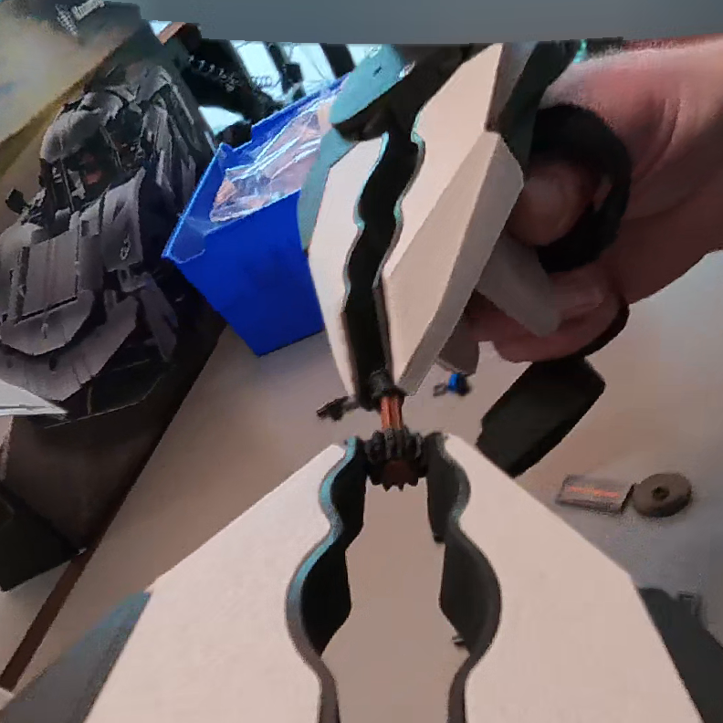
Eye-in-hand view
Quick one: depth of the blue bin at pixel (252,262), in cm? Tell me briefly.
Answer:
54.2cm from the camera.
I'm trying to figure out if point (15,221) or point (198,647) is closer to the camera. Which? Tell me briefly.
Answer:
Point (198,647), by the look of it.
Could you tell me how far apart the blue bin at pixel (252,262) and point (15,221) really are, in cm? Tell me briefly.
Answer:
That's roughly 14.9cm.
What's the camera's distance to point (502,349), in cm? Tell me briefly.
Answer:
That's 27.2cm.
Give me the depth of point (183,95). Answer in cm. Tell me briefly.
Answer:
It's 68.9cm away.
i need the depth for point (326,273)
Answer in cm. Tell me briefly.
Answer:
Estimated at 19.6cm.
How far does point (183,95) sit from point (504,184), in cm? Tell me briefly.
Answer:
56.5cm
